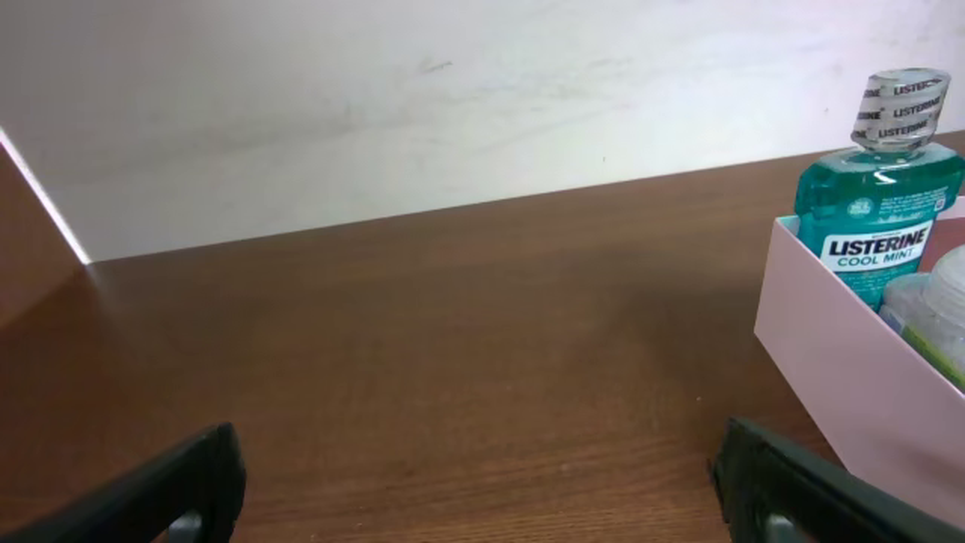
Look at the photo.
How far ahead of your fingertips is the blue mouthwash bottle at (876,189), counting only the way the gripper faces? Around 174 millimetres
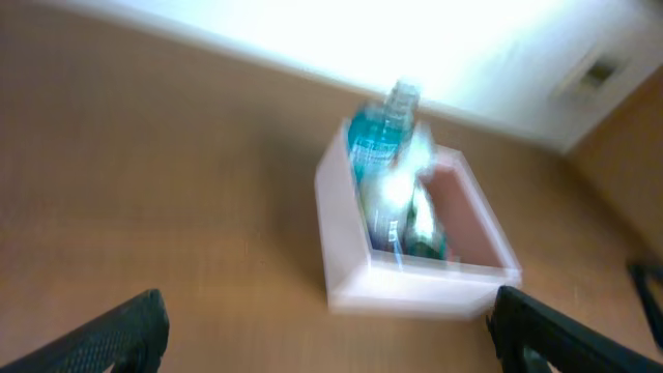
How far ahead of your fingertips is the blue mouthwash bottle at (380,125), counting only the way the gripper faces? Around 299 millimetres
